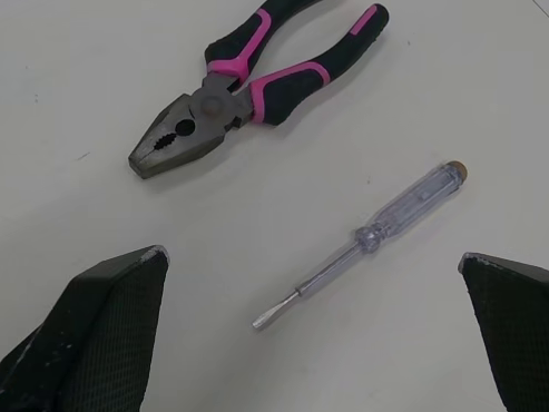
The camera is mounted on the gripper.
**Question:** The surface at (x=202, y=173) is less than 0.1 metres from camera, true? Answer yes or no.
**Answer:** no

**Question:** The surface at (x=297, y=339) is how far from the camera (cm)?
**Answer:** Somewhere near 18.2 centimetres.

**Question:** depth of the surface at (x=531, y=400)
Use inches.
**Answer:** It's 2.8 inches away.

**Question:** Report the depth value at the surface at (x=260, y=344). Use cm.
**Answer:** It's 17.7 centimetres away.

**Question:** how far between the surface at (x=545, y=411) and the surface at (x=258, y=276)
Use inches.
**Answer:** It comes to 5.1 inches.

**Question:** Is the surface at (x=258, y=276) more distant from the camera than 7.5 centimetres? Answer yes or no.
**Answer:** yes

